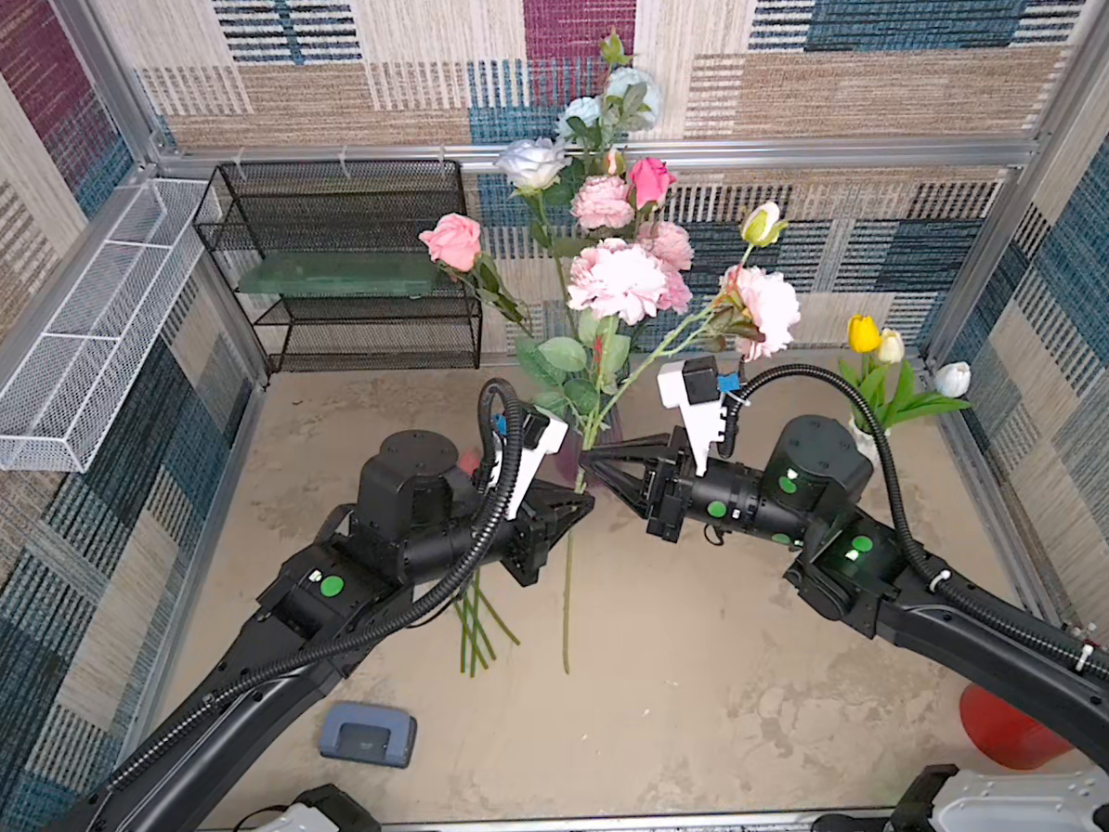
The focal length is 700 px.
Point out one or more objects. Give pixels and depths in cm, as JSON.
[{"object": "yellow tulip", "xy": [864, 336], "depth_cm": 83.3}, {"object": "white wire mesh basket", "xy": [118, 296], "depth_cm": 83.2}, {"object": "black wire shelf rack", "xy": [333, 258], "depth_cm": 108.9}, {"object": "white tulip bud", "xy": [954, 378], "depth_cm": 78.3}, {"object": "green mat on shelf", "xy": [293, 272], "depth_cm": 99.5}, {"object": "cream white tulip", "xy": [891, 347], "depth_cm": 82.8}]
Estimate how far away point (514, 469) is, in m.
0.410
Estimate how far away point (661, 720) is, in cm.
84.9
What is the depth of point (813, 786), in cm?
80.7
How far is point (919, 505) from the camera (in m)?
1.040
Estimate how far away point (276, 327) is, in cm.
120.8
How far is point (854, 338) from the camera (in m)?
0.836
